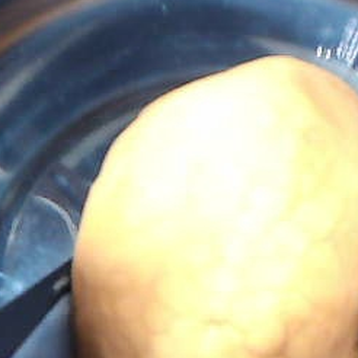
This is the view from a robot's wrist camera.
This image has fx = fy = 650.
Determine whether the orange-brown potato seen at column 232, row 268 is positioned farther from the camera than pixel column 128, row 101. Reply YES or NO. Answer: NO
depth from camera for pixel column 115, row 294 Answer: 101 millimetres
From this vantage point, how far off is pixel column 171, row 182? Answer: 102 millimetres
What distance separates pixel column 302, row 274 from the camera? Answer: 95 millimetres
